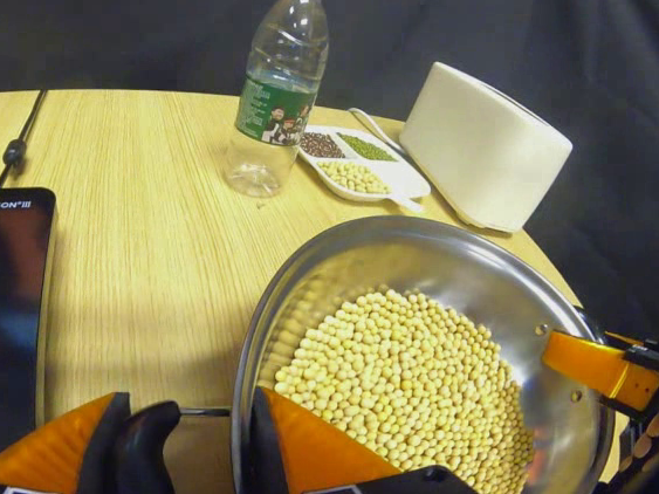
Please identify which of the spot at (392, 359) and the spot at (443, 150) is nearest the camera.
=> the spot at (392, 359)
How far off is the spot at (414, 201) from whoever took this picture?
=> 44.7 centimetres
Given the spot at (412, 192) and the spot at (447, 459), return the one closer to the camera.
=> the spot at (447, 459)
I want to know how far the spot at (152, 46) is from the camera.
=> 47.2 centimetres
How far does the spot at (2, 132) lie from the point of view of this shot?
=> 27.6 centimetres
